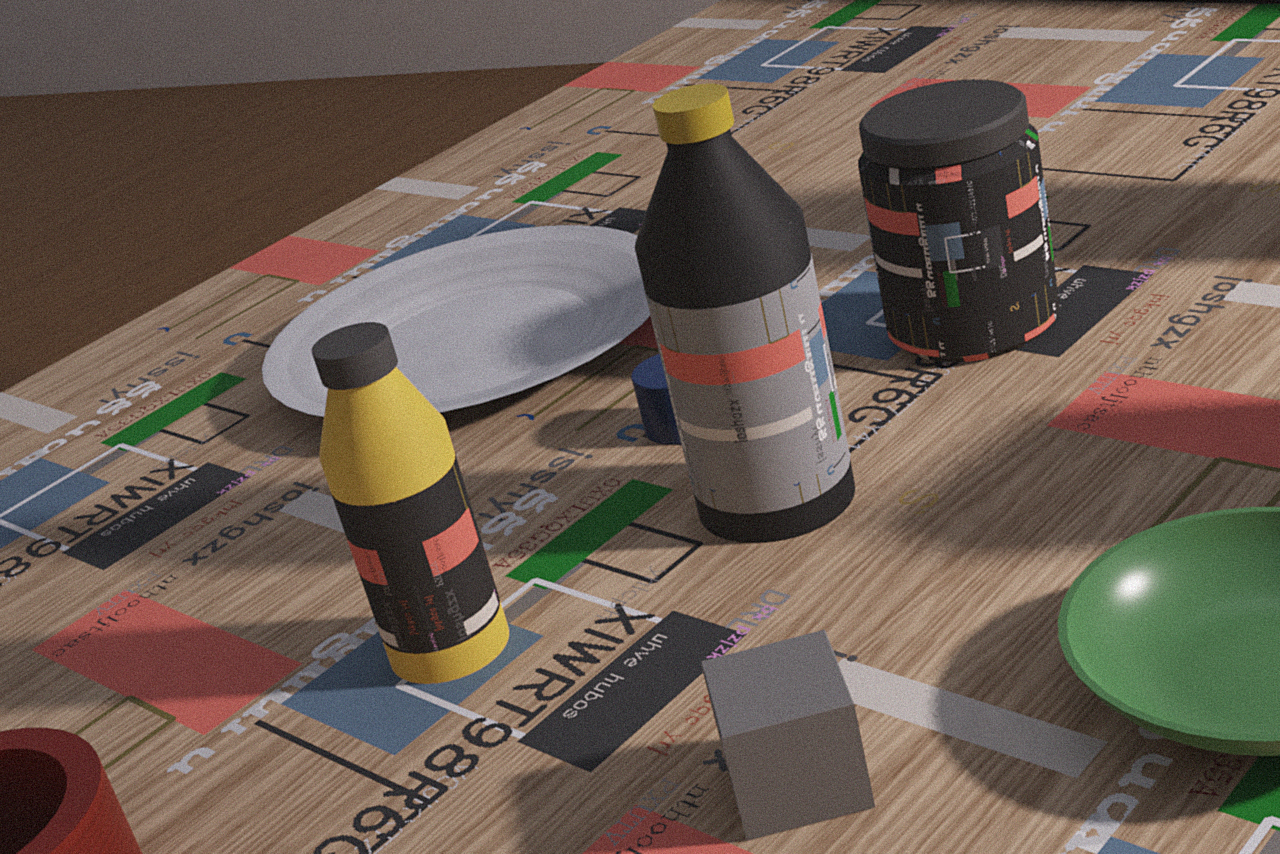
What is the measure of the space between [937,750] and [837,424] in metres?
0.179

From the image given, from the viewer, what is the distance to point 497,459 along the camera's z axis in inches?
34.94

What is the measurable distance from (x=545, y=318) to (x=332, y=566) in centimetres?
23.7

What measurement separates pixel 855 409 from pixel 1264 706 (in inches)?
11.34

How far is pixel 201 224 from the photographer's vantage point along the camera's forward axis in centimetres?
333.9

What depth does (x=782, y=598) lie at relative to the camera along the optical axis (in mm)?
729

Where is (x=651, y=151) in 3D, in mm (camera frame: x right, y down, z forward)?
(8, -186, 1230)

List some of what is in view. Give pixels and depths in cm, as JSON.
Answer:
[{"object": "bottle", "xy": [740, 331], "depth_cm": 72.1}]

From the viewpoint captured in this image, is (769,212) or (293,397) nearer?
(769,212)

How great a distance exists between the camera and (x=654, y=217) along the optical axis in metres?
0.723

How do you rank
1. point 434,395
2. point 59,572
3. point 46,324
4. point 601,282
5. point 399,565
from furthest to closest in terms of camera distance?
1. point 46,324
2. point 601,282
3. point 434,395
4. point 59,572
5. point 399,565

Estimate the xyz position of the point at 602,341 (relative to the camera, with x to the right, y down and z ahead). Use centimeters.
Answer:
(-1.9, -4.4, 94.4)

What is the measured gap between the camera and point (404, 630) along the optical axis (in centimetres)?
72.0

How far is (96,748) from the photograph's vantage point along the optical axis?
743 mm

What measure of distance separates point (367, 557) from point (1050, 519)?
27.3 centimetres

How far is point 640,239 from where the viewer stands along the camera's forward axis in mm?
733

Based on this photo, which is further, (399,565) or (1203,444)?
(1203,444)

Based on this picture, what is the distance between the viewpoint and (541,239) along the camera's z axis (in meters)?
1.084
